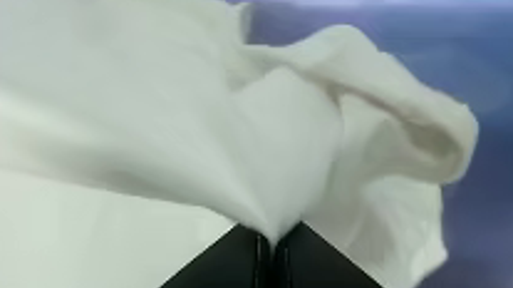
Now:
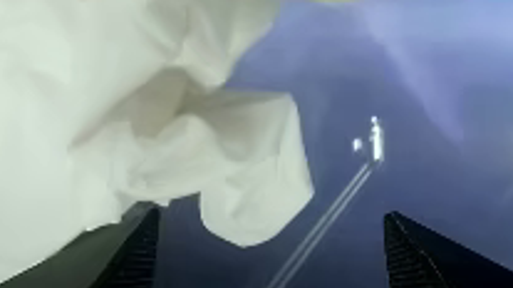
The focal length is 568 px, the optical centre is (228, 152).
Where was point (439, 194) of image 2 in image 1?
out of view
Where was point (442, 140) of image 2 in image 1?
out of view
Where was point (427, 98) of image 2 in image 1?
out of view
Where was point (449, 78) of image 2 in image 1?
out of view
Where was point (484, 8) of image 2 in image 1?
out of view
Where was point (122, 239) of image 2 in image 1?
on the gripper
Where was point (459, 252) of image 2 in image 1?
on the gripper
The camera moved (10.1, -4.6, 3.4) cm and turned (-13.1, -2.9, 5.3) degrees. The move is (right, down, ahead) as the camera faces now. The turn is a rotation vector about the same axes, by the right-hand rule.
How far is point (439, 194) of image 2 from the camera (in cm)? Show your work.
Same point in image 1: out of view, so can't triangulate
Depth ≈ 25.7 cm
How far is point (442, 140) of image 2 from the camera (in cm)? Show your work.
Same point in image 1: out of view, so can't triangulate
Depth ≈ 24.9 cm
